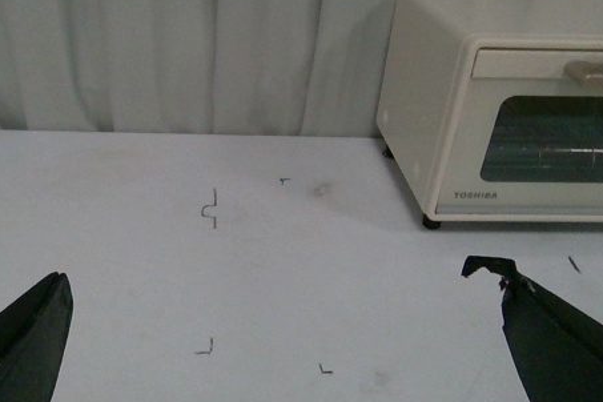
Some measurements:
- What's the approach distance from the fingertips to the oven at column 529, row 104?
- 339 millimetres.
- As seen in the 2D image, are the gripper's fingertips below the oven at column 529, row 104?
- Yes.
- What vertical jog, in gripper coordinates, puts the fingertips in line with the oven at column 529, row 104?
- 112 millimetres down.
